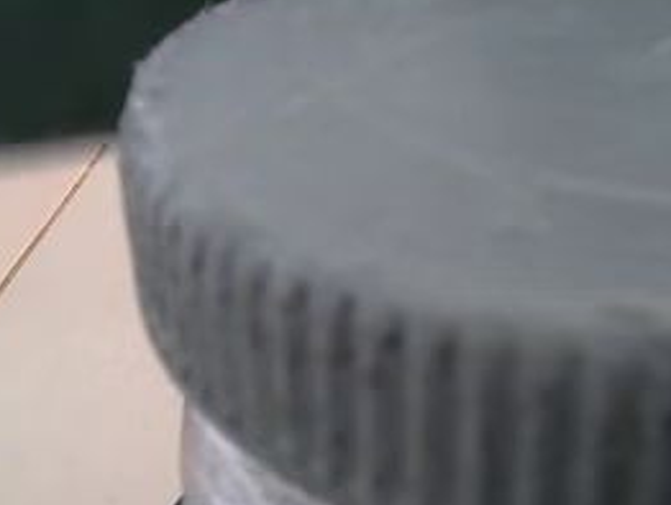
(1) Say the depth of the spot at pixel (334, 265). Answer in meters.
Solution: It's 0.048m away.
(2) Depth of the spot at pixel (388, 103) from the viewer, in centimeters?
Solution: Somewhere near 6.2cm.
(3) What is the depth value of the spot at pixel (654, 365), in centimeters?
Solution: The spot at pixel (654, 365) sits about 4.3cm away.
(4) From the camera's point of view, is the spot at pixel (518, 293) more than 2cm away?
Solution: yep
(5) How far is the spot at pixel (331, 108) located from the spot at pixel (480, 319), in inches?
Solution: The distance is about 0.9in.
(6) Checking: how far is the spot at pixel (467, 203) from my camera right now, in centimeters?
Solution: Looks like 5.2cm.
